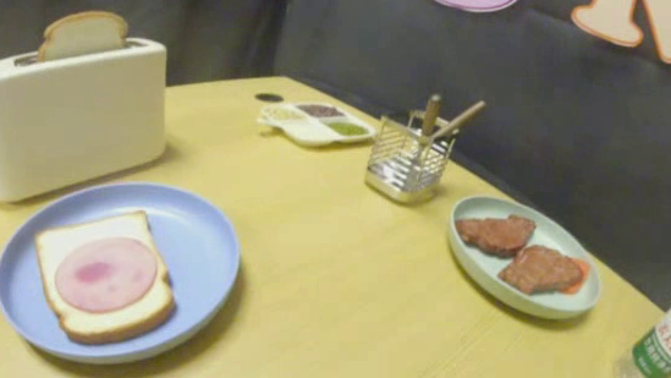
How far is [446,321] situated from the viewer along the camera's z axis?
0.332 m

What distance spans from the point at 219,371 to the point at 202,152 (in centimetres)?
35.8

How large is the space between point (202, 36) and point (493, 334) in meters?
0.918

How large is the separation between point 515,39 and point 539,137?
207 mm

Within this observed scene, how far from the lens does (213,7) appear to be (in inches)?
33.15

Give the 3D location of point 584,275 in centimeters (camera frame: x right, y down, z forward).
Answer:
(30.4, 10.4, 41.0)

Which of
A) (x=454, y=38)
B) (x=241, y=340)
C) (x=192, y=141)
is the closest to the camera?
(x=241, y=340)

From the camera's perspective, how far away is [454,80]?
0.737m

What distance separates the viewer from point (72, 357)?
192mm

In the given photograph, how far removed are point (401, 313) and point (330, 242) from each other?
113 millimetres

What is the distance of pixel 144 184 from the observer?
0.361m

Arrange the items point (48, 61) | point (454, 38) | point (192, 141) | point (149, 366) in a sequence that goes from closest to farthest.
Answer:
1. point (149, 366)
2. point (48, 61)
3. point (192, 141)
4. point (454, 38)

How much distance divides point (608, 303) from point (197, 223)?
19.29 inches

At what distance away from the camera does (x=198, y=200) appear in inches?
14.07

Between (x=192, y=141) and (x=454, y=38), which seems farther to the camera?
(x=454, y=38)

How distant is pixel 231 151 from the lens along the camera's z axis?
21.07 inches

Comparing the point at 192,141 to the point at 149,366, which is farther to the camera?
the point at 192,141

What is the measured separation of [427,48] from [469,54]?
98mm

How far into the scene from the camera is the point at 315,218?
43.4cm

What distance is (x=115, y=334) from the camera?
0.224m

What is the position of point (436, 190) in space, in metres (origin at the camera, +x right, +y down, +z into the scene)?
(0.141, -0.001, 0.552)

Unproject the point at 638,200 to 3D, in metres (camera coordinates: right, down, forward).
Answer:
(0.480, -0.011, 0.510)
